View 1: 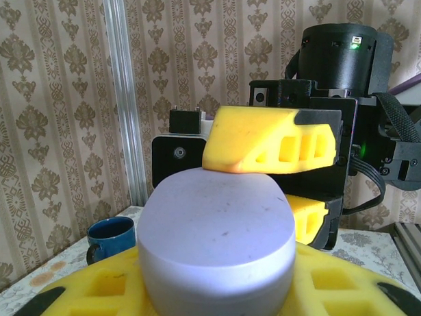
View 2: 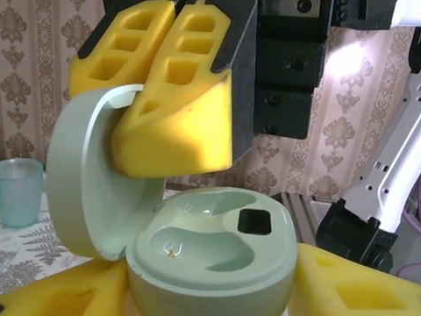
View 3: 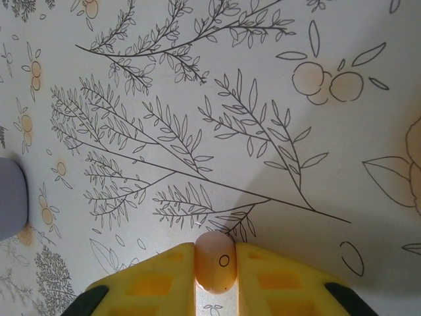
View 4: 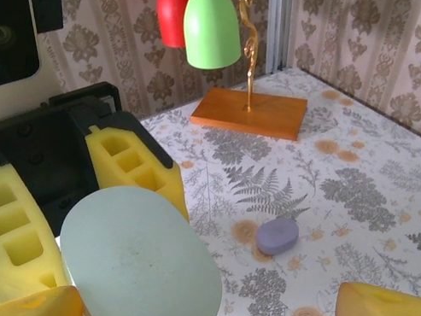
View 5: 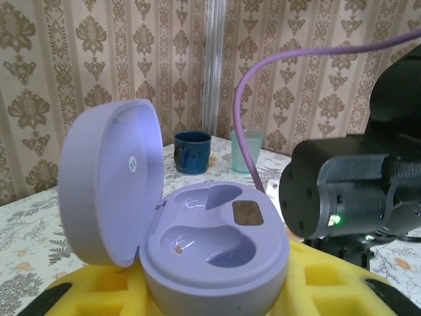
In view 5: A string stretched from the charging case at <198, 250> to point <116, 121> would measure 42 mm.
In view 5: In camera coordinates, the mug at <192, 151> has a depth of 586 mm.
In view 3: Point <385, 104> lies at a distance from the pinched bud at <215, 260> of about 68 mm.
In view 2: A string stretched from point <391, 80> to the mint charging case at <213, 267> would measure 716 mm.
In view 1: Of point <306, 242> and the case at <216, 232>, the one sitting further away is point <306, 242>.
